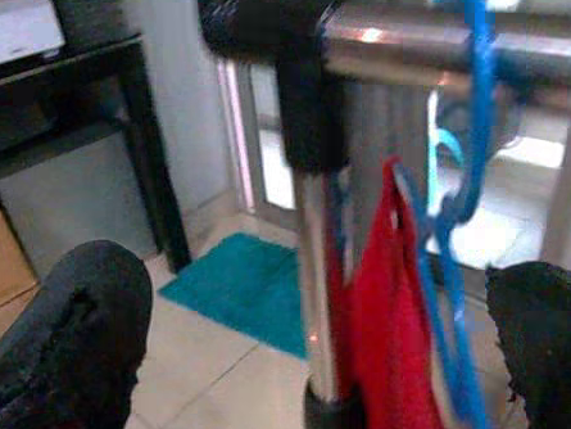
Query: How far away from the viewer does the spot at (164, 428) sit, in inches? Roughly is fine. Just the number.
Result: 41
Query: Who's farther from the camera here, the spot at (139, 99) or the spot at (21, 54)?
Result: spot at (139, 99)
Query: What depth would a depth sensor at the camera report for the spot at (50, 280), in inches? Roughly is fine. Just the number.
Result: 3
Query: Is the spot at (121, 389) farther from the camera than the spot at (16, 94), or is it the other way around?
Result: spot at (16, 94)
